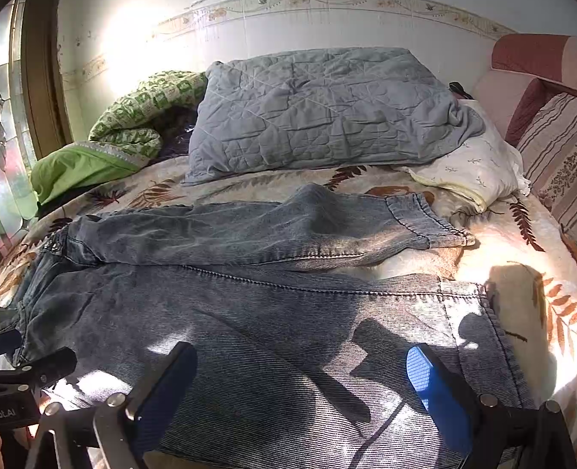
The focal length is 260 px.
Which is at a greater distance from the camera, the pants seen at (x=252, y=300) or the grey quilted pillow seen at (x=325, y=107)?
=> Looks like the grey quilted pillow.
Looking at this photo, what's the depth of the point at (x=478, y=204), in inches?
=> Close to 13.6 in.
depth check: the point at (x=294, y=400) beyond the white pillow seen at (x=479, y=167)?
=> No
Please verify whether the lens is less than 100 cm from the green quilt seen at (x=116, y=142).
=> Yes
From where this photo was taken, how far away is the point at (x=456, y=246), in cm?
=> Close to 25.9 cm.
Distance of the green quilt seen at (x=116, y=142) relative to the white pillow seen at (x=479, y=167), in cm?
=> Just about 86.3 cm.
